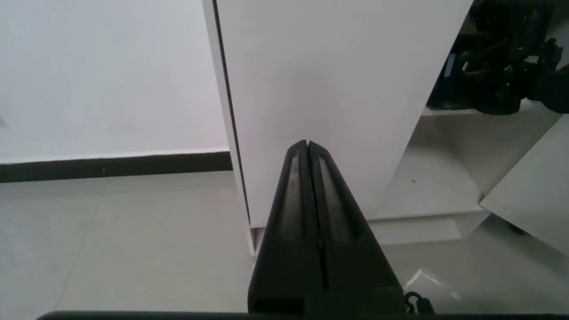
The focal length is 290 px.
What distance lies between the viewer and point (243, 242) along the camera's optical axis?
1.950ft

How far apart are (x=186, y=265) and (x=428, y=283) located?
47.4 centimetres

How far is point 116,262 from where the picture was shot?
567 millimetres

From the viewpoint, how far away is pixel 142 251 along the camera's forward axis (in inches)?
22.87

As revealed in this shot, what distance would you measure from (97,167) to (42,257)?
20.4 cm

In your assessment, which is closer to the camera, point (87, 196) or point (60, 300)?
point (60, 300)

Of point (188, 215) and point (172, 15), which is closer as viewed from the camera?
point (172, 15)

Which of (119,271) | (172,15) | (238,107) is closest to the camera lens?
(238,107)

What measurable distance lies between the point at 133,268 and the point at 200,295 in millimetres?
147

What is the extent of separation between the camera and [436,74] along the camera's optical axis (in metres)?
0.288

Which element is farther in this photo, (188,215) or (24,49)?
(188,215)

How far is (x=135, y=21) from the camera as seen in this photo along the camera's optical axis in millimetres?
452

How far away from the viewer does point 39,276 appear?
0.551 metres

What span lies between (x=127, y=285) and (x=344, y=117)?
508mm

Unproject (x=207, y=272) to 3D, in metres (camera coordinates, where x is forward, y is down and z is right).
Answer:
(0.558, 0.210, -0.143)

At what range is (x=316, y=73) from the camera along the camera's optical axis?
27.5cm

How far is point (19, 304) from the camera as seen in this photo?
0.523 m

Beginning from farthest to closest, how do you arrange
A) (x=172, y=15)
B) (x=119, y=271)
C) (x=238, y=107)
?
(x=119, y=271)
(x=172, y=15)
(x=238, y=107)

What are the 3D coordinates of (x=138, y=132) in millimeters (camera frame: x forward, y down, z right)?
(603, -67, -300)

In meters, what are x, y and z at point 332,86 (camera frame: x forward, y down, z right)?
(0.289, -0.078, 0.050)

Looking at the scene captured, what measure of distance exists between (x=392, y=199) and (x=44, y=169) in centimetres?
74.5

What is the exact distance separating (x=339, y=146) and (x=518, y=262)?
0.522 metres

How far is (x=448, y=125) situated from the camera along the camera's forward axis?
0.600 m
